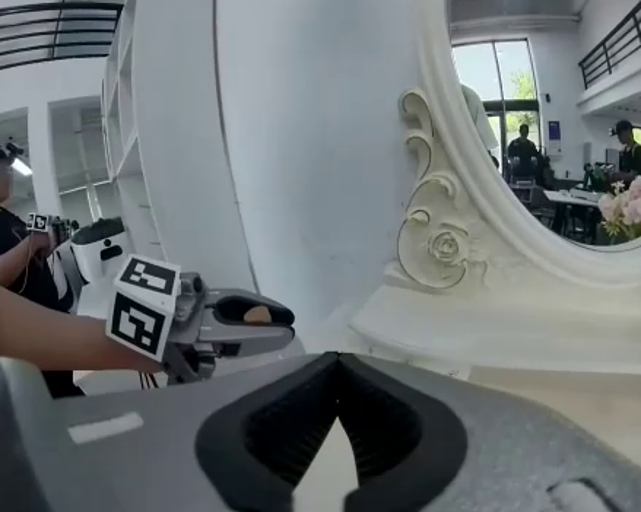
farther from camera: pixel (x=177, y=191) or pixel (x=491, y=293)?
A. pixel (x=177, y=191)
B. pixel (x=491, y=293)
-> A
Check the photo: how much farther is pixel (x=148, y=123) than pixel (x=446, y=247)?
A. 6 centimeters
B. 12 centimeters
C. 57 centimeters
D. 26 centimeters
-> B
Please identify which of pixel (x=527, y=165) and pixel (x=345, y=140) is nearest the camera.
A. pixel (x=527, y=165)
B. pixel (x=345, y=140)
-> A
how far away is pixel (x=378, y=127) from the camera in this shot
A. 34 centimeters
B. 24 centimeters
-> A
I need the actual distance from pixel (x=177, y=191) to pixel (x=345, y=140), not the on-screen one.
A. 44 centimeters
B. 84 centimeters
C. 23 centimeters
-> A
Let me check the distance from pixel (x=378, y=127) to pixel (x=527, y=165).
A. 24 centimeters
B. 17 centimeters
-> A
